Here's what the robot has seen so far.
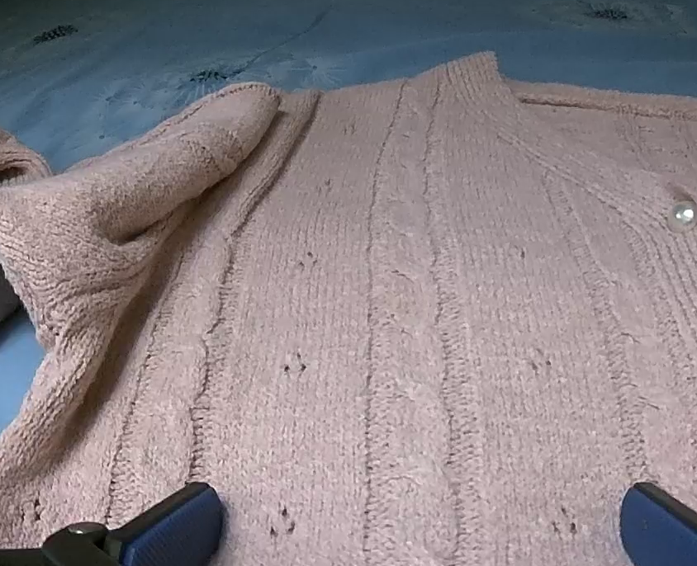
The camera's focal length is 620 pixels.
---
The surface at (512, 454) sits 5.8 inches from the camera.
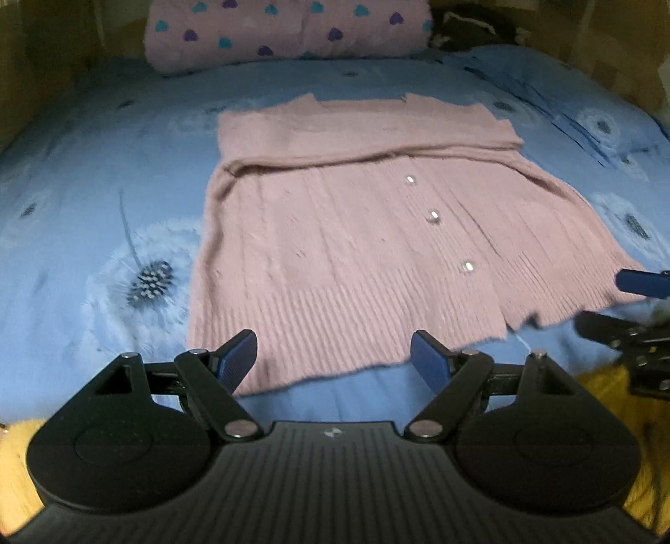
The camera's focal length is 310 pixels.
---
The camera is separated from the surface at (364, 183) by 12.7 inches.
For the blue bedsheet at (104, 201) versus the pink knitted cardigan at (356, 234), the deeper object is the blue bedsheet.
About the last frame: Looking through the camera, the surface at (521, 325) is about 8.2 inches away.
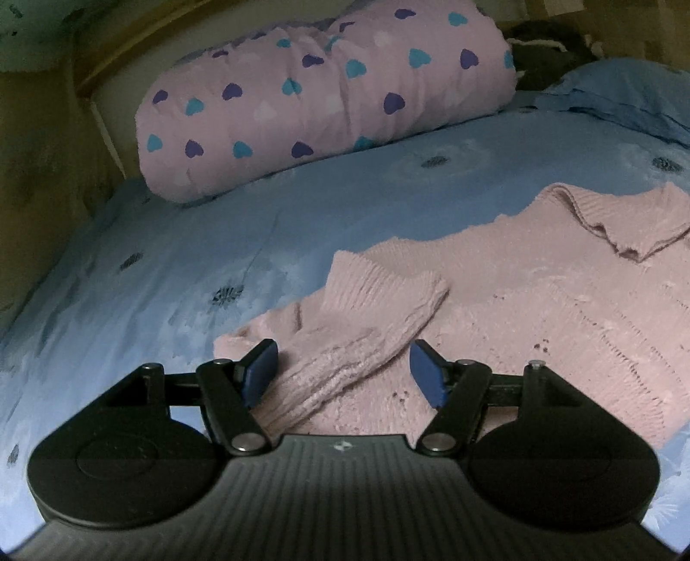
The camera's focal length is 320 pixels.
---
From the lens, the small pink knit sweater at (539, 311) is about 6.0 inches away.
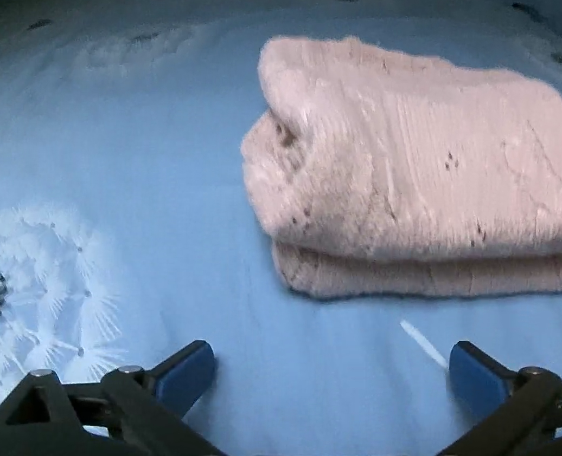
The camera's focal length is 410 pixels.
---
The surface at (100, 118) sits 12.9 inches from the camera.
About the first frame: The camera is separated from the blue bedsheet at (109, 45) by 21.1 inches.
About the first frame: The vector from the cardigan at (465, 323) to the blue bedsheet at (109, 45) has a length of 19.9 inches.
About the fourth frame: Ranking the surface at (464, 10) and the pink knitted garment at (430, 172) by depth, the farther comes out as the surface at (464, 10).
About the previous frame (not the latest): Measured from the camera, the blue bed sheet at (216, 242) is 18.5 inches away.
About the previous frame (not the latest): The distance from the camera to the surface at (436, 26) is 19.0 inches.
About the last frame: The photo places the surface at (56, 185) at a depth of 10.4 inches.
